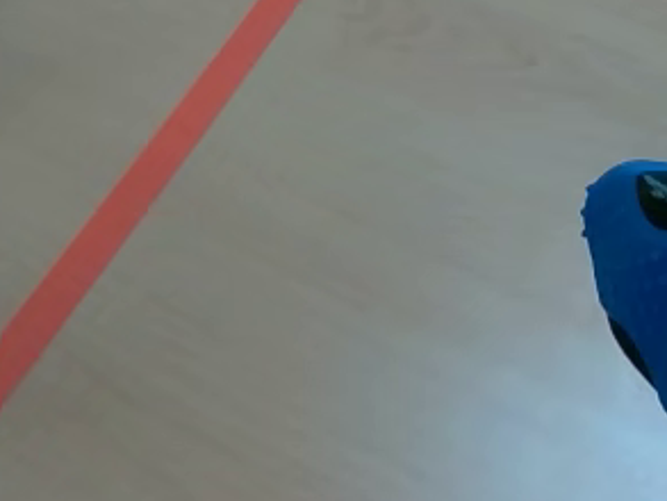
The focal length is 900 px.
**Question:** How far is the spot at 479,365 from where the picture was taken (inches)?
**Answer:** 13.4

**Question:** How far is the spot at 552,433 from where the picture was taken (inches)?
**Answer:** 12.9

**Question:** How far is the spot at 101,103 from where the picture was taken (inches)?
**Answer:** 16.2

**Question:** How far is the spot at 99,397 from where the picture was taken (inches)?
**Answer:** 13.3

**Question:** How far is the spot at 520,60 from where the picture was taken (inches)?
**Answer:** 16.3

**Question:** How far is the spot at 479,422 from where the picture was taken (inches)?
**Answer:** 13.0

